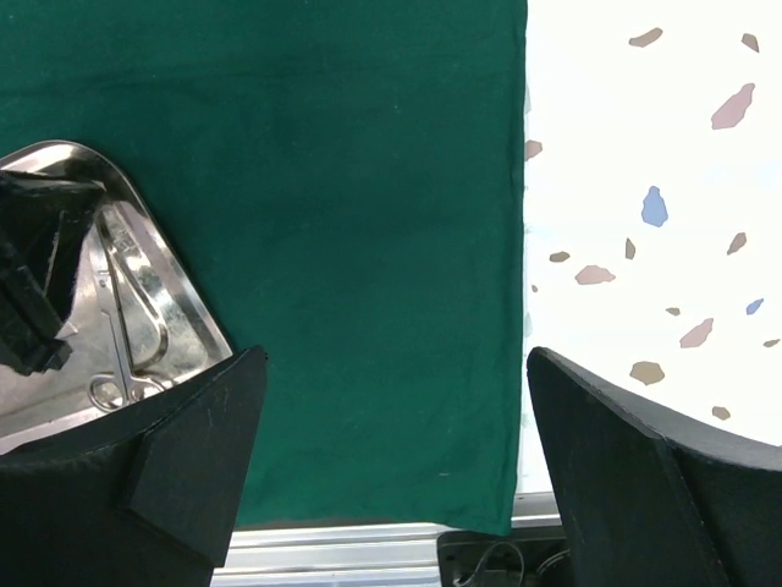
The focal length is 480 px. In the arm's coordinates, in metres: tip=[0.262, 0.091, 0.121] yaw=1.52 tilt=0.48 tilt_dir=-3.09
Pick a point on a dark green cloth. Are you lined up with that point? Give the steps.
Dark green cloth: at (321, 152)
Spot straight below the gripper: (410, 252)
Gap right in the image ≈ -0.044 m
Gap up in the image ≈ 0.051 m
Image right, in the arm's axes = (cos(yaw), sin(yaw)) = (cos(1.52), sin(1.52)) = (0.051, 0.999)
Image up, in the arm's axes = (-sin(yaw), cos(yaw)) = (-0.999, 0.051)
Move = gap right × image right + gap up × image up = -0.044 × (0.051, 0.999) + 0.051 × (-0.999, 0.051) = (-0.053, -0.041) m
Target = tip + move = (0.262, 0.091) + (-0.053, -0.041) = (0.209, 0.050) m
Length of the move = √((-0.053)² + (-0.041)²) = 0.067 m
Lined up (within 0.02 m)? 0.067 ≥ 0.02, so no
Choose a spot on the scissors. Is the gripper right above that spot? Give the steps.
Scissors: at (131, 385)
Spot straight below the gripper: (410, 252)
Gap right in the image ≈ -0.172 m
Gap up in the image ≈ -0.088 m
Image right, in the arm's axes = (cos(yaw), sin(yaw)) = (cos(1.52), sin(1.52)) = (0.051, 0.999)
Image up, in the arm's axes = (-sin(yaw), cos(yaw)) = (-0.999, 0.051)
Move = gap right × image right + gap up × image up = -0.172 × (0.051, 0.999) + (-0.088) × (-0.999, 0.051) = (0.079, -0.176) m
Target = tip + move = (0.262, 0.091) + (0.079, -0.176) = (0.341, -0.085) m
Length of the move = √(0.079² + (-0.176)²) = 0.193 m
Lined up (within 0.02 m)? 0.193 ≥ 0.02, so no
